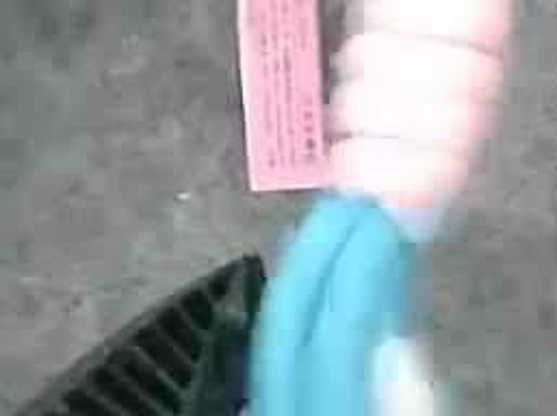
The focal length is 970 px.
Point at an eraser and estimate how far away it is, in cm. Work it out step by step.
Pixel: (280, 42)
Edge pixels: (239, 42), (319, 38)
Span in the image = sqrt((319 - 239)^2 + (42 - 38)^2) = 80 px
True span ≈ 1.6 cm
Distance = focal length * true span / span in the image = 970 * 1.6 / 80 = 19.4 cm
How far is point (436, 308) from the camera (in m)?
0.22
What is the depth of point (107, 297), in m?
0.21
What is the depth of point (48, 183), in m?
0.21
